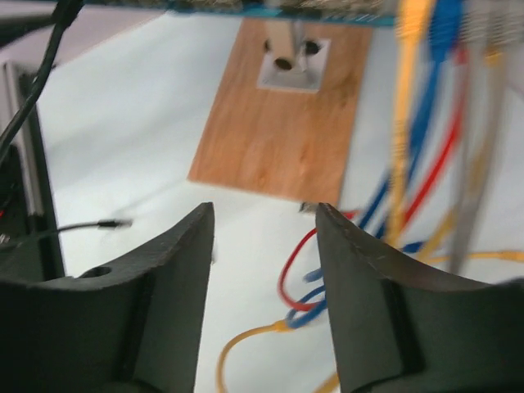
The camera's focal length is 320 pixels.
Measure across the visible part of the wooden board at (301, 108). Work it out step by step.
Physical size ≈ 22.7 cm
Endpoints: (218, 92), (354, 118)
Apparent size = √((354 − 218)² + (118 − 92)²) = 138 px
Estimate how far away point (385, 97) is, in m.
0.475
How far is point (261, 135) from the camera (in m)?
0.486
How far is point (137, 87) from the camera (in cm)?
58.1
